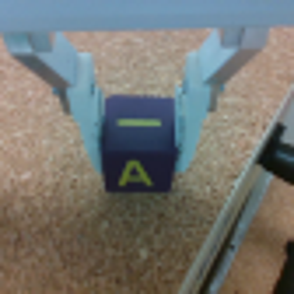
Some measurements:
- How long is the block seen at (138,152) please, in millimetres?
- Roughly 51 millimetres
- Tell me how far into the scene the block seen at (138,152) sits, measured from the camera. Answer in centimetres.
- Roughly 18 centimetres
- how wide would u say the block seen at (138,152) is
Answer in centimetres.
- Roughly 3 centimetres
